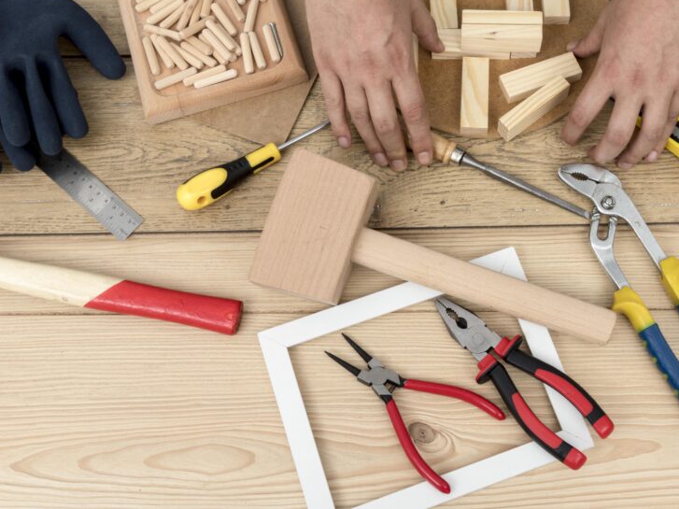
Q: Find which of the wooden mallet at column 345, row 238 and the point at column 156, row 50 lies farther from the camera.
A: point at column 156, row 50
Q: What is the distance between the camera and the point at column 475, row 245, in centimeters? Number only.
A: 78.8
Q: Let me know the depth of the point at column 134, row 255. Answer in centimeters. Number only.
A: 77.9
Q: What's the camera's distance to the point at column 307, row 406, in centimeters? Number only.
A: 73.5
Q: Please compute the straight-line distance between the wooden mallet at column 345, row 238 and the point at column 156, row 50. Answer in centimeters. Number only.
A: 29.0
